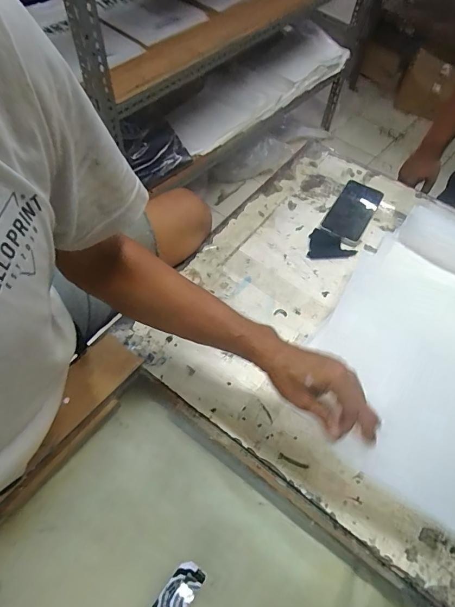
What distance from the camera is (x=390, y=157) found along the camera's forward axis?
196.7 cm

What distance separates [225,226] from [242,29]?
2.643 feet

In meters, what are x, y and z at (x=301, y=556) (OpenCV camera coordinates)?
(0.092, 0.314, 0.476)

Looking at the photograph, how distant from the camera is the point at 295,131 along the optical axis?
74.15 inches

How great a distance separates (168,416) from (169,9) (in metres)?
1.228

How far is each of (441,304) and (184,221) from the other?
43.1 centimetres

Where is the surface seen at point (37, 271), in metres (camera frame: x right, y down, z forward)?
(-0.134, -0.023, 0.272)

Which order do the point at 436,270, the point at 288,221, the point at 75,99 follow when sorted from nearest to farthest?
the point at 75,99
the point at 436,270
the point at 288,221

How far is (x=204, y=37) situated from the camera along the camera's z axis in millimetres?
1073

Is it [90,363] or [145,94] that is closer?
[90,363]

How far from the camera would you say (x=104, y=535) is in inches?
19.28

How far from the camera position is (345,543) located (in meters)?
0.458

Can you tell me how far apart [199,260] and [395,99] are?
1924 mm

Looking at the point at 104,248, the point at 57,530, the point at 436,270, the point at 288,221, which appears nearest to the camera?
the point at 104,248

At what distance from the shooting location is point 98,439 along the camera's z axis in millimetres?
540

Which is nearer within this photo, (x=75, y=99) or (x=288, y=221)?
(x=75, y=99)

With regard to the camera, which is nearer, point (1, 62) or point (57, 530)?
point (1, 62)

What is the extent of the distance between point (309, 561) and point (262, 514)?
7.6cm

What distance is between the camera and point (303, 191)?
76.9 cm

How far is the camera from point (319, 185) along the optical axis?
773 millimetres

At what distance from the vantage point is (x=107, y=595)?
1.489 ft

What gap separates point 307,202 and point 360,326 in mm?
282

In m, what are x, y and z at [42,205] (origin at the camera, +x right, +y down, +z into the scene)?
(-0.126, -0.067, 0.261)
